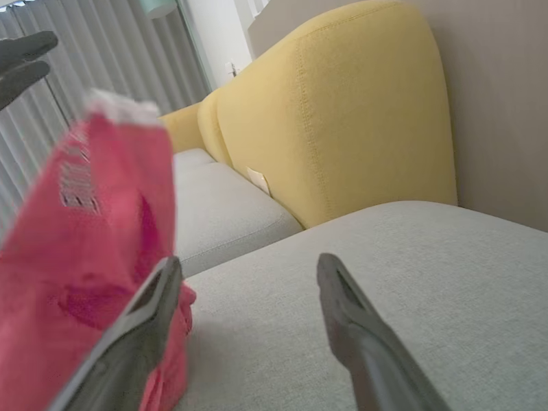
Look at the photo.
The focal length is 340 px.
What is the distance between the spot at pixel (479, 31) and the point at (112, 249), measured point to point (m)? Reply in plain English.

The 3D distance between the spot at pixel (479, 31) and the point at (112, 249) comes to 0.66 meters.

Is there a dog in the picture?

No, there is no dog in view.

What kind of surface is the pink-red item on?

It is on a light grey upholstered sofa seat.

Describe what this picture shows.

A gripper's dark fingers are over a grey sofa seat, with a crumpled pink-red fabric-like item on the left and yellow cushioned backrests behind.

